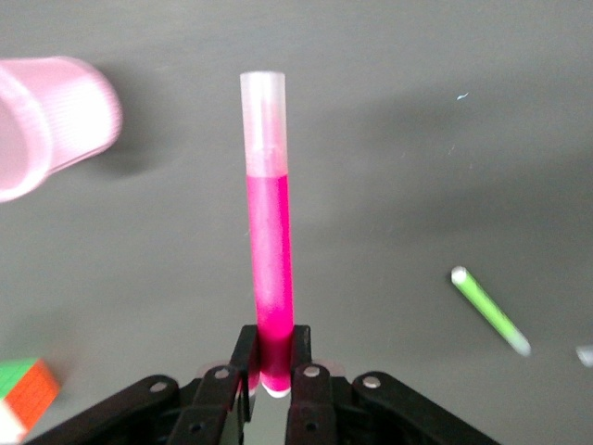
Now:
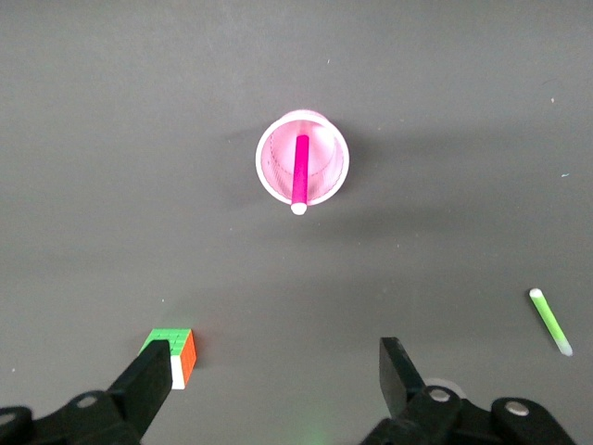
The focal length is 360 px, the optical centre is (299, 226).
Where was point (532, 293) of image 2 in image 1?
[454, 274]
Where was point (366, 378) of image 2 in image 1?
[267, 399]
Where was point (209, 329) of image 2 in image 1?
[59, 357]
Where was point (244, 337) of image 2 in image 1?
[103, 363]
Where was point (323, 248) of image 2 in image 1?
[154, 246]
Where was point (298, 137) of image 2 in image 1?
hidden
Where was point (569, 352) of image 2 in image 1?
[526, 351]
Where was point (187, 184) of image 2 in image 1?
out of view
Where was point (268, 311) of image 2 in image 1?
[117, 329]
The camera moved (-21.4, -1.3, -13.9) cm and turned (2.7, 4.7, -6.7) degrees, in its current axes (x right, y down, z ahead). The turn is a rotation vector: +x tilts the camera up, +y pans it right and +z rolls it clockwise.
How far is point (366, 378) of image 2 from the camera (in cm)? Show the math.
In image 1: (267, 399)
Lens distortion: small
With the camera's turn undone = (267, 399) rotated by (-2.7, -4.7, 6.7) degrees = (214, 416)
Parallax in x = 214 - 366 = -152 px
Pixels from centre = 214 - 299 = -85 px
Depth = (focal length * move right - pixels from centre * move ahead) / parallax = (360 * (-21.4) - (-85) * (-13.9)) / (-152) = (-7704 - 1181.5) / (-152) = -8885.5 / (-152) = 58.5 cm
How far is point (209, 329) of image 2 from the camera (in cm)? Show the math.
In image 1: (59, 357)
Lens distortion: small
With the camera's turn undone = (59, 357) rotated by (-2.7, -4.7, 6.7) degrees = (-7, 352)
Parallax in x = -7 - 209 = -216 px
Pixels from centre = -7 - 299 = -306 px
Depth = (focal length * move right - pixels from centre * move ahead) / parallax = (360 * (-21.4) - (-306) * (-13.9)) / (-216) = (-7704 - 4253.4) / (-216) = -11957.4 / (-216) = 55.4 cm
